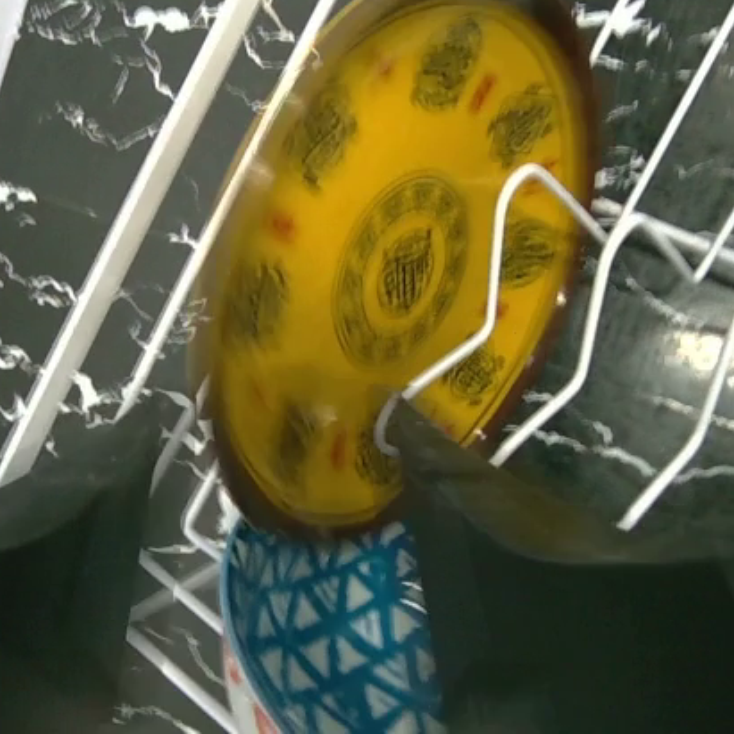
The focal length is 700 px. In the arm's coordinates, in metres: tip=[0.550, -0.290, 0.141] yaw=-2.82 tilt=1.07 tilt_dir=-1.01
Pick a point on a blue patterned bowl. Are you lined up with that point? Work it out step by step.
Blue patterned bowl: at (333, 636)
Spot straight below the gripper: (326, 405)
Error right in the image ≈ -0.007 m
Error up in the image ≈ -0.063 m
Image right, in the arm's axes = (cos(yaw), sin(yaw)) = (cos(-2.82), sin(-2.82)) = (-0.949, -0.316)
Image up, in the arm's axes = (-sin(yaw), cos(yaw)) = (0.316, -0.949)
Move = error right × image right + error up × image up = -0.007 × (-0.949, -0.316) + (-0.063) × (0.316, -0.949) = (-0.013, 0.062) m
Goal = tip + move = (0.550, -0.290) + (-0.013, 0.062) = (0.537, -0.228) m
Length of the move = √((-0.013)² + 0.062²) = 0.063 m
Lined up (within 0.02 m)? 0.063 ≥ 0.02, so no
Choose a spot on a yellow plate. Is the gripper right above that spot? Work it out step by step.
Yellow plate: at (404, 243)
Spot straight below the gripper: (326, 405)
Error right in the image ≈ 0.019 m
Error up in the image ≈ 0.041 m
Image right, in the arm's axes = (cos(yaw), sin(yaw)) = (cos(-2.82), sin(-2.82)) = (-0.949, -0.316)
Image up, in the arm's axes = (-sin(yaw), cos(yaw)) = (0.316, -0.949)
Move = error right × image right + error up × image up = 0.019 × (-0.949, -0.316) + 0.041 × (0.316, -0.949) = (-0.005, -0.045) m
Goal = tip + move = (0.550, -0.290) + (-0.005, -0.045) = (0.545, -0.335) m
Length of the move = √((-0.005)² + (-0.045)²) = 0.045 m
Lined up (within 0.02 m)? 0.045 ≥ 0.02, so no
